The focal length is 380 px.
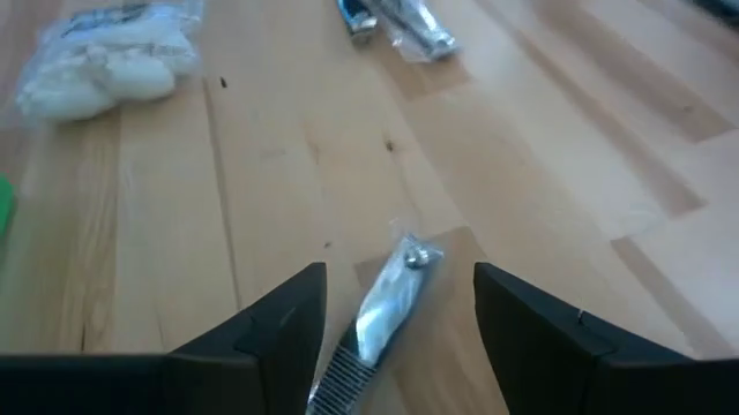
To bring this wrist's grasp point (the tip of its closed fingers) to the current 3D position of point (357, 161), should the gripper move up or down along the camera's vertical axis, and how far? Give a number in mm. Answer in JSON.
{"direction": "up", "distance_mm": 41}

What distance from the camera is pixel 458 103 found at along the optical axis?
18.1cm

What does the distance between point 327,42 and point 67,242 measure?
6.41 inches

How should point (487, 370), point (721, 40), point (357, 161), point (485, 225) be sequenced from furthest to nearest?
point (721, 40) → point (357, 161) → point (485, 225) → point (487, 370)

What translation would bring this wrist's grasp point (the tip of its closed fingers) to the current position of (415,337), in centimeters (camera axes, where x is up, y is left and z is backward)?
(-2.2, -0.4, -1.3)

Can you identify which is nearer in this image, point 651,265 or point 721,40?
point 651,265

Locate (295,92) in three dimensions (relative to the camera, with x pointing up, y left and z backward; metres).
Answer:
(0.062, 0.040, -0.194)

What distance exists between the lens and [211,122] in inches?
7.33

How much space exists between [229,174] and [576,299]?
147mm

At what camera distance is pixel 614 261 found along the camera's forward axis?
132 mm

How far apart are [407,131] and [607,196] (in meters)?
0.087

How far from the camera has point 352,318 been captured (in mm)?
127

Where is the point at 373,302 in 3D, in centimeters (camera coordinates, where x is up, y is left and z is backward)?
(-2.9, 0.0, -12.0)

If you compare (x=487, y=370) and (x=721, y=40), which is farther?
(x=721, y=40)

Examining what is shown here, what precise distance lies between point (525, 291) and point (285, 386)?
0.056 metres

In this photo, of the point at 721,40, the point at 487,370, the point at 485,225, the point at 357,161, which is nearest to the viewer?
the point at 487,370

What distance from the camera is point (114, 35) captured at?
0.616 feet

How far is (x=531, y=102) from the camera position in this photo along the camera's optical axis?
0.586 feet

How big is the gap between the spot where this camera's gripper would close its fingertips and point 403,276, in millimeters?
13

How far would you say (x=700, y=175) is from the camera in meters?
0.149

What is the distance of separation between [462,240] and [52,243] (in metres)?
0.167

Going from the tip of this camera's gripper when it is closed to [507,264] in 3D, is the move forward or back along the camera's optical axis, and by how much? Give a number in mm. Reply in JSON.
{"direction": "forward", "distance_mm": 25}

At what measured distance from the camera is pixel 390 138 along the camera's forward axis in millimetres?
172

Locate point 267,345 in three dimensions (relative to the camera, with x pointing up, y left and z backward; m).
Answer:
(-0.022, 0.017, -0.060)

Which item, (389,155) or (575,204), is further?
(389,155)

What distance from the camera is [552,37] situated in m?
0.205

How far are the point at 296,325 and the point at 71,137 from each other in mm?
189
